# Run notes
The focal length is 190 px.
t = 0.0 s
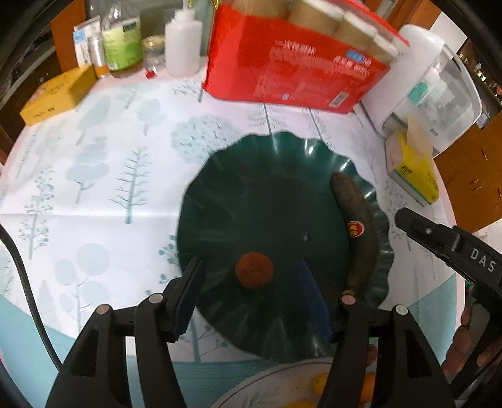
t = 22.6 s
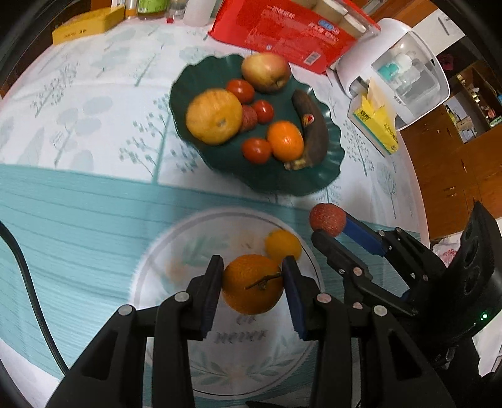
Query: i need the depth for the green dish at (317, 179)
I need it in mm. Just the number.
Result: 221
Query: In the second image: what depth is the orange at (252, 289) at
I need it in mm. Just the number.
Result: 102
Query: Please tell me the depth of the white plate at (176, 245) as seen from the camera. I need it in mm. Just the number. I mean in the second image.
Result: 159
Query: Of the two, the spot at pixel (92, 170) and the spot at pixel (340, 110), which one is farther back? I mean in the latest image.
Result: spot at pixel (340, 110)
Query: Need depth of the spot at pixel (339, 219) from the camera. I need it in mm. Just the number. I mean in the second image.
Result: 149
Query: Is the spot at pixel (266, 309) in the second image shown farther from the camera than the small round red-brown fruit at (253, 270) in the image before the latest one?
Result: No.
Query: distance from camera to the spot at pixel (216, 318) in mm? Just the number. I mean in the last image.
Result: 154
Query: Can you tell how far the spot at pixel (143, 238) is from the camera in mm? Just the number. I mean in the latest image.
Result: 149
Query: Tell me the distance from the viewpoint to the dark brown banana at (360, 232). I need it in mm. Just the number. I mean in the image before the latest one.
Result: 184
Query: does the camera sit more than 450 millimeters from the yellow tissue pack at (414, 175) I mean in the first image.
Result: No.
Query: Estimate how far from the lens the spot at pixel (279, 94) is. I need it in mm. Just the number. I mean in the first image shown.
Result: 252
